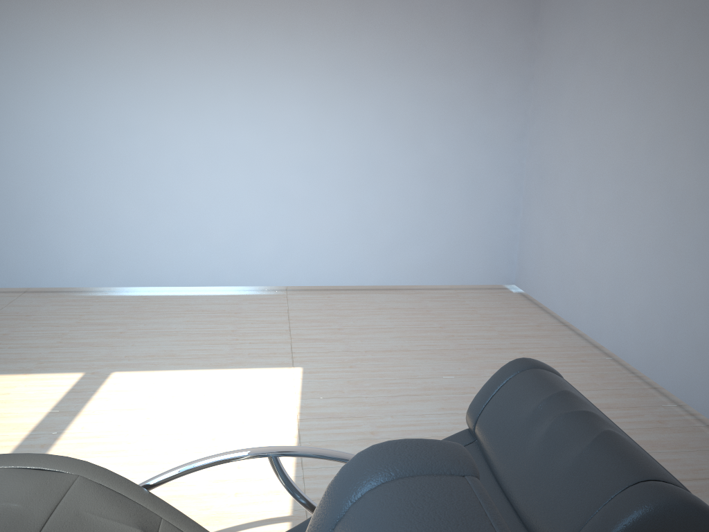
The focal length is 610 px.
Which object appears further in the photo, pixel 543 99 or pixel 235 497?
pixel 543 99

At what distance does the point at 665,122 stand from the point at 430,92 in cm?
233

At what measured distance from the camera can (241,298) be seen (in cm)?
565

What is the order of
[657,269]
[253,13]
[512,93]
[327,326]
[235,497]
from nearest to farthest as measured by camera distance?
[235,497]
[657,269]
[327,326]
[253,13]
[512,93]

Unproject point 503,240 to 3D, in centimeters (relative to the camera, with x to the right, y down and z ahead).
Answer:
(149, -25, 613)

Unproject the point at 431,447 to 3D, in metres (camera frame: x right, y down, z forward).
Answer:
(0.09, 0.22, 0.74)

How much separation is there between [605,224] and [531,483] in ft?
11.4

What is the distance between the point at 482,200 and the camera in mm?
5997

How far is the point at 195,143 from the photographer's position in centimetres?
552

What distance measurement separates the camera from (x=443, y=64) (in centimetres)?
564

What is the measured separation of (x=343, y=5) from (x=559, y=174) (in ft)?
7.86

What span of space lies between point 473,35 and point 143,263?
3699 mm

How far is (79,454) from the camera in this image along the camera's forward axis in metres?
3.00

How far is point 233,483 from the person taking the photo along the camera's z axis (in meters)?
2.80

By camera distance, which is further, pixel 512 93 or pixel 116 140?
pixel 512 93

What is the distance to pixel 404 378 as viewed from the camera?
4.00 metres

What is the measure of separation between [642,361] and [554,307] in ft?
4.30

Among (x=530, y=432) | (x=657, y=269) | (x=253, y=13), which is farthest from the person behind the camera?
(x=253, y=13)

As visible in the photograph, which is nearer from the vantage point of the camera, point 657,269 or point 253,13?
point 657,269

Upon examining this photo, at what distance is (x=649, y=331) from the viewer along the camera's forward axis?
4.02 meters

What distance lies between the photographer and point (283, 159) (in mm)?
5656

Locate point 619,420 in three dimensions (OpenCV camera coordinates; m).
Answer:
(1.52, 0.89, 3.51)

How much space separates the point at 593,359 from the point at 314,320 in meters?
2.17
